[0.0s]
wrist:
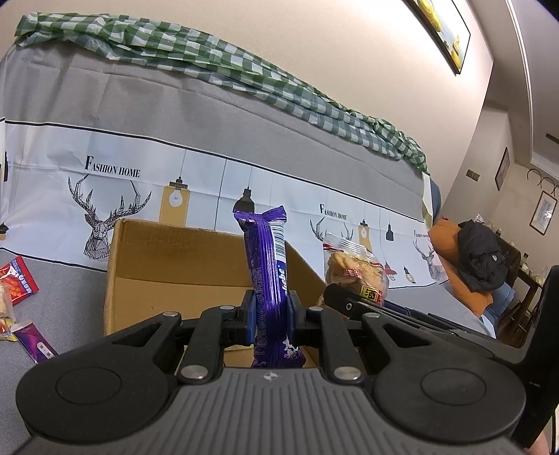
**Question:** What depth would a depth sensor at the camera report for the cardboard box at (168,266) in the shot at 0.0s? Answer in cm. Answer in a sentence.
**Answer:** Its depth is about 37.3 cm.

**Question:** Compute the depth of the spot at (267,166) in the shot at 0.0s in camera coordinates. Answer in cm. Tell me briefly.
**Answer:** Estimated at 64.6 cm.

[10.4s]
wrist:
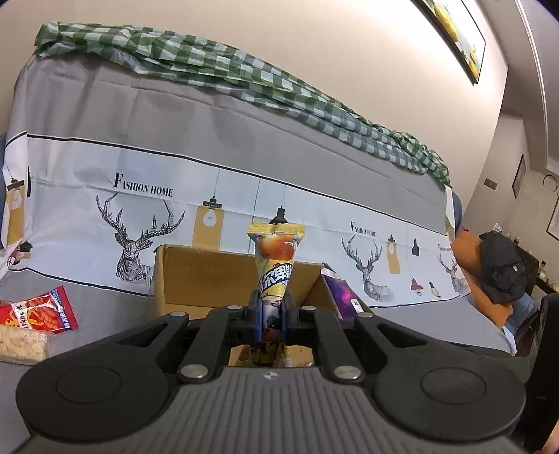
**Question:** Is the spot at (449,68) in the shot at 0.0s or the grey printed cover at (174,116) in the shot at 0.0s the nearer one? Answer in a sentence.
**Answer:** The grey printed cover at (174,116) in the shot at 0.0s is in front.

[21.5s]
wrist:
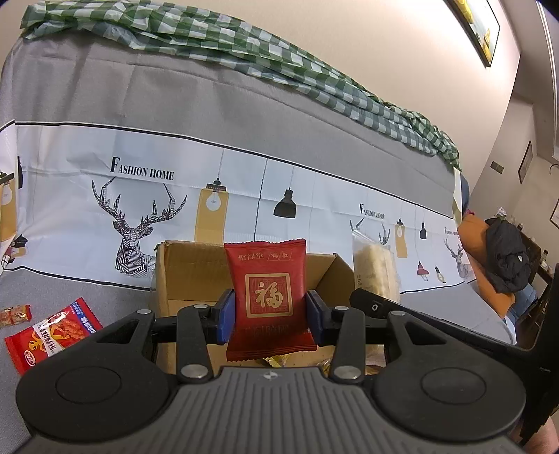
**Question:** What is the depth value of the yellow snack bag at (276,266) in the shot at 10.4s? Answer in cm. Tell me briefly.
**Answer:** Approximately 15.0 cm.

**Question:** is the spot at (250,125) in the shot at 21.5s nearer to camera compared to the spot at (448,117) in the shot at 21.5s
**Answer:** yes

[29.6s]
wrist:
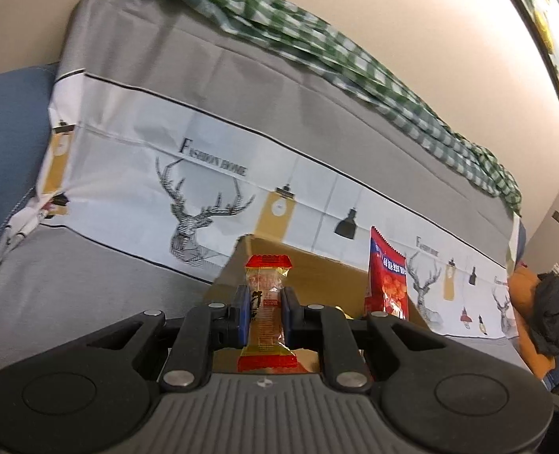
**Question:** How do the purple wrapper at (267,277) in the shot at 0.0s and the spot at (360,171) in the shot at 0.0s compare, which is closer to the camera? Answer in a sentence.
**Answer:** It's the purple wrapper at (267,277) in the shot at 0.0s.

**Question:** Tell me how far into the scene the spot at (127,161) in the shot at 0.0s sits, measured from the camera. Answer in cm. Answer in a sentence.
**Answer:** The depth is 46.3 cm.

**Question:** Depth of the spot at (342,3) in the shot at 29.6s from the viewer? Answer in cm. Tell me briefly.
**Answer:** Maybe 58.9 cm.

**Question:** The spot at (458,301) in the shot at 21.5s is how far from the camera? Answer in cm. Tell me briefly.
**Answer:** Maybe 74.7 cm.

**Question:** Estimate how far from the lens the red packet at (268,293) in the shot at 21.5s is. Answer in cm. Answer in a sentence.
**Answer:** It's 14.3 cm away.

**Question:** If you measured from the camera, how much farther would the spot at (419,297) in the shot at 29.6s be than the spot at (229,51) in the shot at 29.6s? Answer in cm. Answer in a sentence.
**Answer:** I'd say 26.6 cm.

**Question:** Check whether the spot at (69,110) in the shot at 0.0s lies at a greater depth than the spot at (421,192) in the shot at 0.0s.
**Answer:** no

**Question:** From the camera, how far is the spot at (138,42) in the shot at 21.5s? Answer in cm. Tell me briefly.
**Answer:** 33.4 cm or so.

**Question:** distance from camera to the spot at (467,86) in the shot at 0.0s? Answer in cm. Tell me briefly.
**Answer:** Depth: 126.9 cm.

